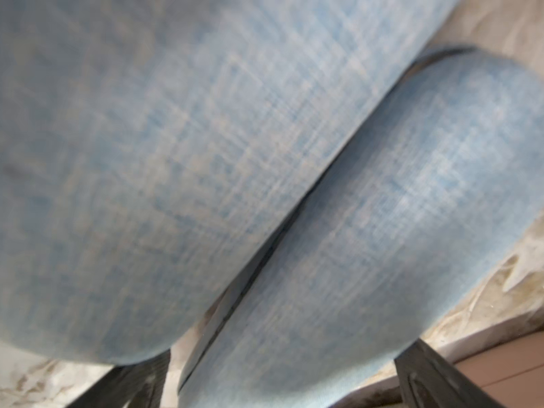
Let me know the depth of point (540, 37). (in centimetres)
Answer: 5.9 cm, roughly.
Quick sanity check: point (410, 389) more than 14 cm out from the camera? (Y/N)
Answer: N
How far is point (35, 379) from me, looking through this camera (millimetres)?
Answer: About 115 mm from the camera.
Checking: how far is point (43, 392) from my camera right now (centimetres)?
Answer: Around 12.0 cm.
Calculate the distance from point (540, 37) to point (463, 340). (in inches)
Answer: They're about 5.0 in apart.
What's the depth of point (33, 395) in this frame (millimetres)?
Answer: It's 121 mm away.
